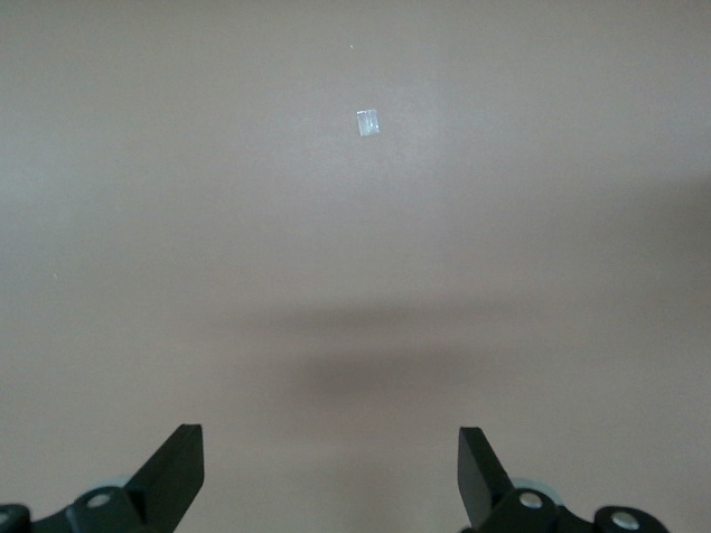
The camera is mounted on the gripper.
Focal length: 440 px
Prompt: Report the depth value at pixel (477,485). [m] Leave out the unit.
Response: 0.12

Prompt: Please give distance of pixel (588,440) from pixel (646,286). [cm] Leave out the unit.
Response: 23

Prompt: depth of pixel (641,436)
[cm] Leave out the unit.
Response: 59

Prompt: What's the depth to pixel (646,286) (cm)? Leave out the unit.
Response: 56

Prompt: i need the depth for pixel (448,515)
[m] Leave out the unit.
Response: 0.62

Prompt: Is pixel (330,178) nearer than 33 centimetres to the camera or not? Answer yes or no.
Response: no

